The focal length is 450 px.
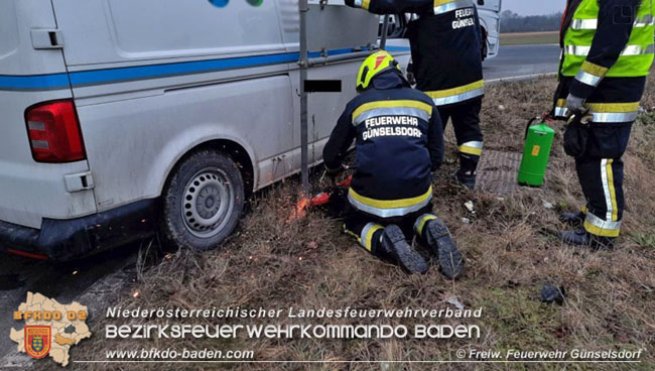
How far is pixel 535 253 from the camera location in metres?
3.07

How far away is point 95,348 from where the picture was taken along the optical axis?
2248 mm

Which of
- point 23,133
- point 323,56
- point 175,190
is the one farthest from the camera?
point 323,56

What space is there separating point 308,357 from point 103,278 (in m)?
1.55

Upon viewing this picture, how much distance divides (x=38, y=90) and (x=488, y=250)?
275 cm

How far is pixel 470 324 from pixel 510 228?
1.23 meters

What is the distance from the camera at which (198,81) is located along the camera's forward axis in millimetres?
2768

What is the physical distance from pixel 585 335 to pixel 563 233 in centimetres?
118

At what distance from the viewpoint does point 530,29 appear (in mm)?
47531

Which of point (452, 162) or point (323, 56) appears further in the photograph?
point (452, 162)

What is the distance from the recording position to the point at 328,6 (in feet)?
11.1

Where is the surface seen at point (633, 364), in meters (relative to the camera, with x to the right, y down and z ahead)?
(1.47, 0.86, 2.17)

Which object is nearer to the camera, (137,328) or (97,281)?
(137,328)

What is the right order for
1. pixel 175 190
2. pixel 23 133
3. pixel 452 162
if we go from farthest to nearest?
1. pixel 452 162
2. pixel 175 190
3. pixel 23 133

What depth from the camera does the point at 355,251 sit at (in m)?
3.09

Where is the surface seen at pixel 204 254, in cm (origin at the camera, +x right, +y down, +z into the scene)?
(-81, 45, 296)

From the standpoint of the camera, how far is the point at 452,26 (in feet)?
12.3

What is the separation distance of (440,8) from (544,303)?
242cm

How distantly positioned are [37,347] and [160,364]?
735 mm

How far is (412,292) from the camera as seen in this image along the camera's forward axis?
2.64 metres

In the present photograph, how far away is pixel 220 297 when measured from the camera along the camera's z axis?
255cm

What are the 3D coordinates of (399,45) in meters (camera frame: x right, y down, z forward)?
(0.78, -1.51, 4.89)
